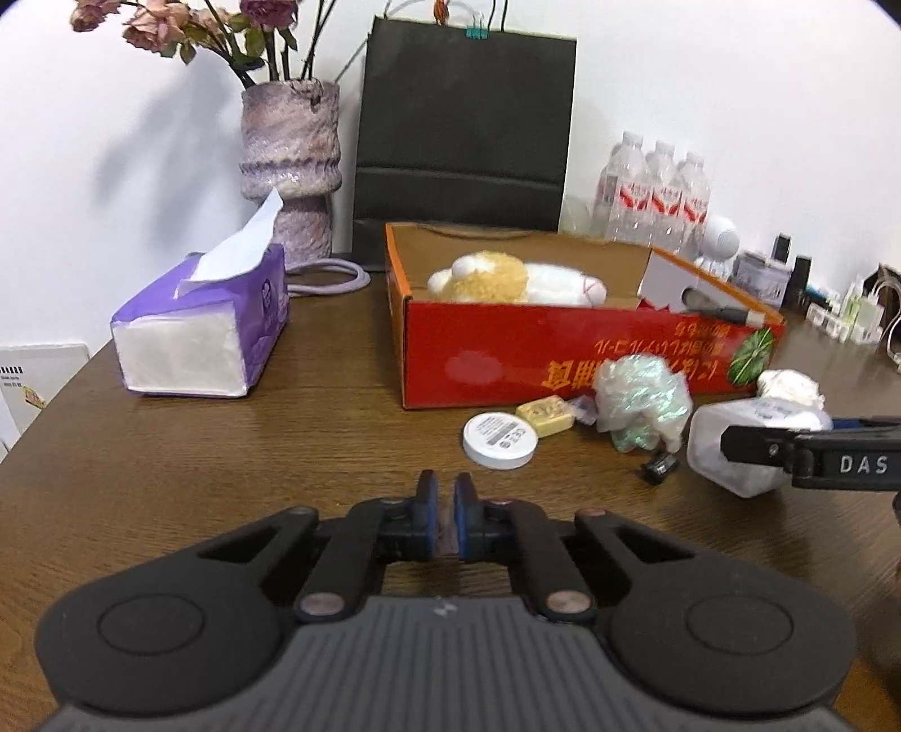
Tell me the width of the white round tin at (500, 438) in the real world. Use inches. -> To grasp the white round tin at (500, 438), the gripper must open about 1.6 inches.
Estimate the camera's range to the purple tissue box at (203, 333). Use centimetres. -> The distance between the lens and the purple tissue box at (203, 333) is 22.1 centimetres.
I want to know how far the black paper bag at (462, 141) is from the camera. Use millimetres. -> The z-distance from the camera to the black paper bag at (462, 141) is 436 millimetres.
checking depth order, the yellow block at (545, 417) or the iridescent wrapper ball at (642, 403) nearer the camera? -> Of the yellow block at (545, 417) and the iridescent wrapper ball at (642, 403), the lower depth value goes to the iridescent wrapper ball.
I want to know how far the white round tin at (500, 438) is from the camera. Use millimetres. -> Seen from the camera, the white round tin at (500, 438) lies at a depth of 223 millimetres.
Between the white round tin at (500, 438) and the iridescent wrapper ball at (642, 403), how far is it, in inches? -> The white round tin at (500, 438) lies at a distance from the iridescent wrapper ball at (642, 403) of about 3.1 inches.
